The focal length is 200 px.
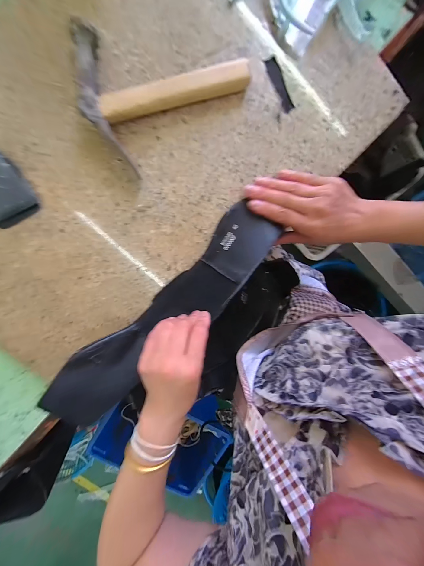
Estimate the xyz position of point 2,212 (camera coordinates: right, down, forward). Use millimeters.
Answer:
(-246, -83, 237)

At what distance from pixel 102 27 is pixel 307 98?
0.795ft

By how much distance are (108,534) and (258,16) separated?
0.612 metres

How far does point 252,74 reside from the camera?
0.785 ft

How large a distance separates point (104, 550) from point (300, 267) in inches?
20.23

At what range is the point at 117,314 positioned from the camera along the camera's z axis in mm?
270

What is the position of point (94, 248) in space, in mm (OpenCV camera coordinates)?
(-148, -43, 253)

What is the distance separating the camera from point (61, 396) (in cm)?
20.8

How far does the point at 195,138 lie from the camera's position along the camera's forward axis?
244 millimetres

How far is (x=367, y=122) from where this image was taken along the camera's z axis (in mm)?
257

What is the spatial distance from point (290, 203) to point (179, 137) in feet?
0.511

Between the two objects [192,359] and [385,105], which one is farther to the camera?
[385,105]

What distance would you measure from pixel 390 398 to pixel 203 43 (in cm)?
40.5

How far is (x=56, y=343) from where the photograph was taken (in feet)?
0.878

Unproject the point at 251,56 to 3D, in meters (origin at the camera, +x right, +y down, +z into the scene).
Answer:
(0.046, -0.264, 0.236)

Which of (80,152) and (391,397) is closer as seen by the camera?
(391,397)

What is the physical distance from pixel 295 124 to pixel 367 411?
317mm

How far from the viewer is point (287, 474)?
0.176 m

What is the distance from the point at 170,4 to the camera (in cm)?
22.0

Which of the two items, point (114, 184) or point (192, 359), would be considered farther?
point (114, 184)

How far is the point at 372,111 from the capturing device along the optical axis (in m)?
0.254
